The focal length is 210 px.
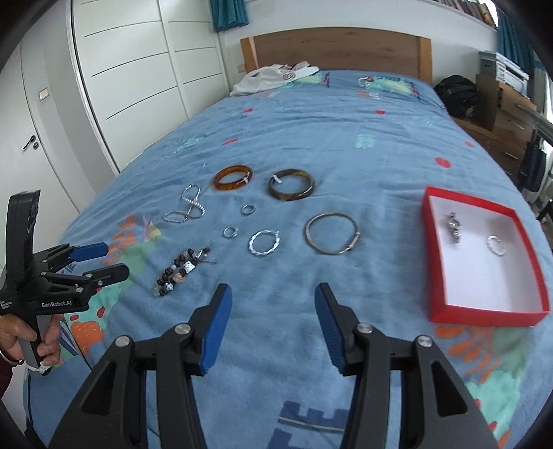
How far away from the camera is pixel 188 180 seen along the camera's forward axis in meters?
0.422

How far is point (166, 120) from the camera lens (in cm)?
116.6

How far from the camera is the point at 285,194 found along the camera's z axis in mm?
324

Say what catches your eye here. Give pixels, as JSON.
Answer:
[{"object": "twisted hoop", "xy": [264, 242]}, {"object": "thin silver bangle", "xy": [331, 238]}, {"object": "red box", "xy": [484, 312]}]

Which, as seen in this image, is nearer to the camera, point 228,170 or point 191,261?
point 191,261

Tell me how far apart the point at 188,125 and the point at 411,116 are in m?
0.932

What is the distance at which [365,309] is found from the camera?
0.185 m

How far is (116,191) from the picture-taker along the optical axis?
1.644ft

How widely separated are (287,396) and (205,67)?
80.37 inches

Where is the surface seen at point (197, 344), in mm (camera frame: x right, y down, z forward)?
(-29, 43, 70)

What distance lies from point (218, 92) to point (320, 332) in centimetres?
203.7

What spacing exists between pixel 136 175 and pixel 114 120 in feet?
2.327

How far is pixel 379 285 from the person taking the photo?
0.199m

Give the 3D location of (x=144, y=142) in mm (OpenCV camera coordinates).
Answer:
(-801, -562, 1059)

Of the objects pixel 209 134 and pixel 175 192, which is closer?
pixel 175 192

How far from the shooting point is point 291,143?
0.462m

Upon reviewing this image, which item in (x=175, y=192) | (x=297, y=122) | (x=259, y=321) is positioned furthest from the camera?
(x=297, y=122)

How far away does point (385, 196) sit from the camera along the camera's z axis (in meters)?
0.293
